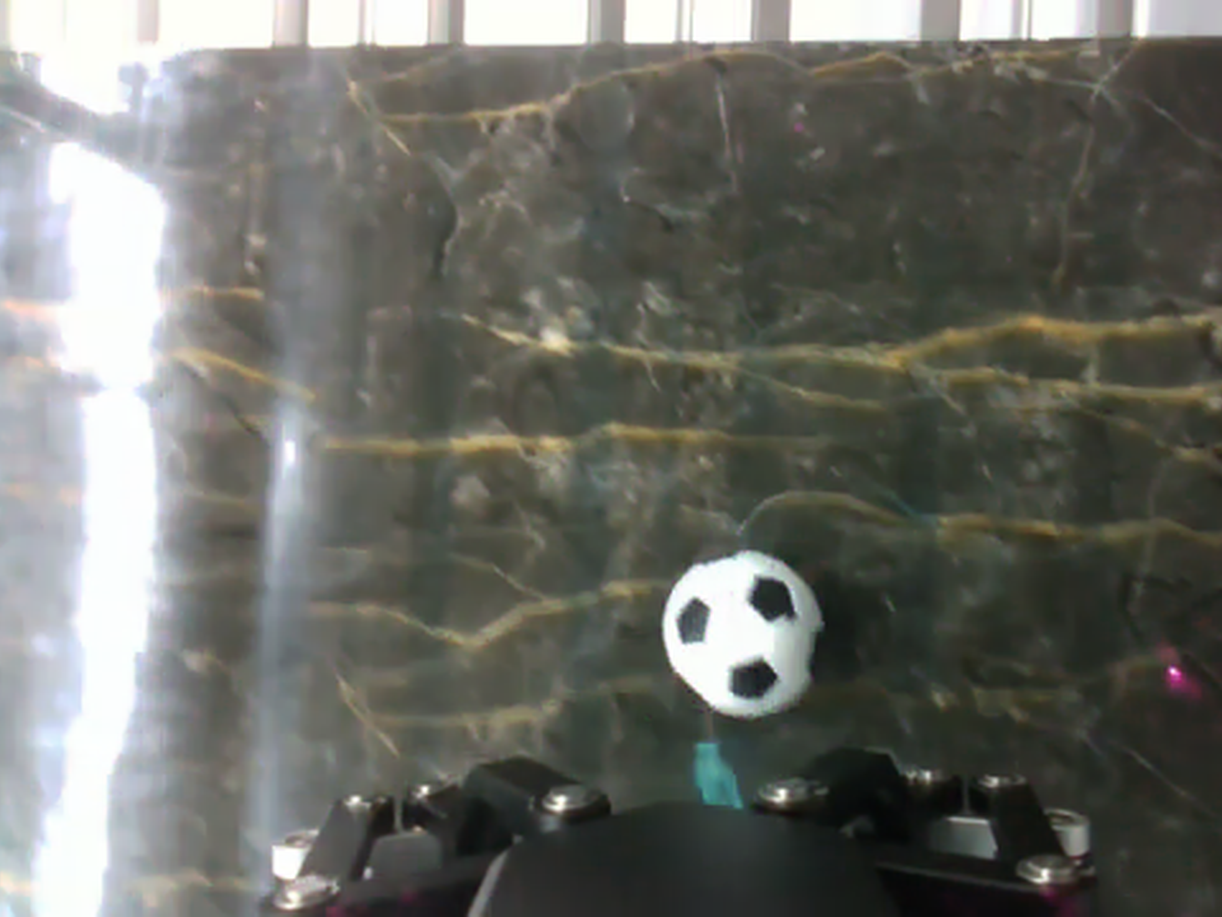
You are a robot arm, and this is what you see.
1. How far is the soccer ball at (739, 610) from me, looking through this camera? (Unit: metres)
0.25
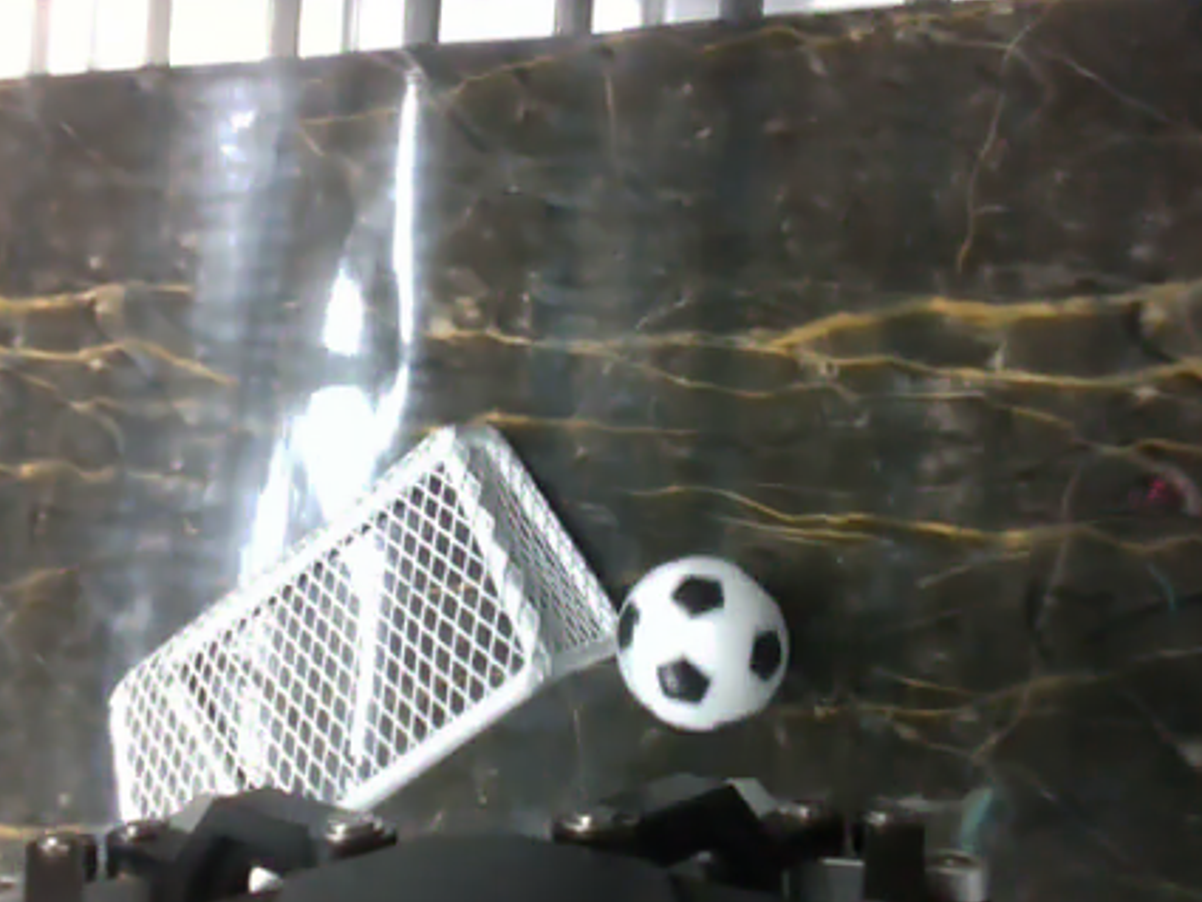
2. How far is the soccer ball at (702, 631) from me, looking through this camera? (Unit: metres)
0.26
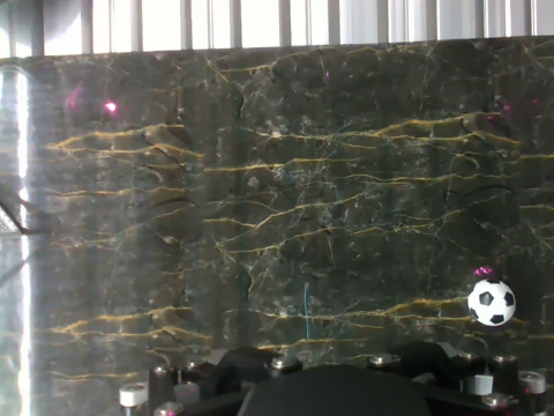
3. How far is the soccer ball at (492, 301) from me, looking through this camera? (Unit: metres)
0.40
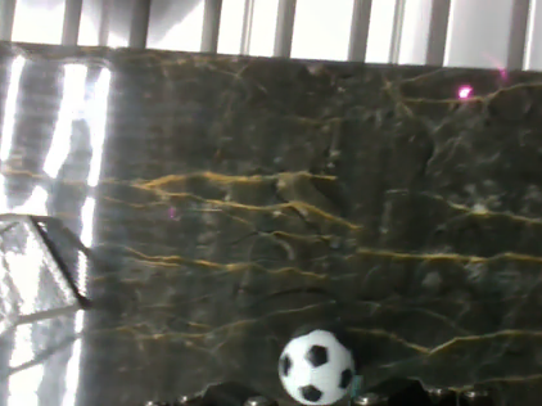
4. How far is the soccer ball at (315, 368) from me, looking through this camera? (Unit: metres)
0.27
